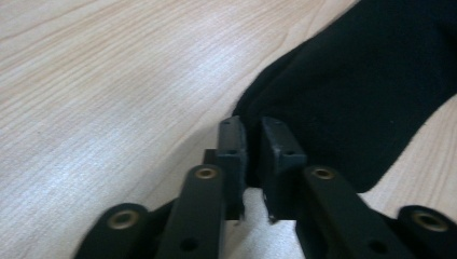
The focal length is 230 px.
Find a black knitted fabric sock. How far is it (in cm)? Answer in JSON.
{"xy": [355, 89], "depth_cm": 12.2}
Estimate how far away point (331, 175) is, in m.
0.070
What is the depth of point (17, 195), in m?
0.096
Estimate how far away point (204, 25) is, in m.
0.136
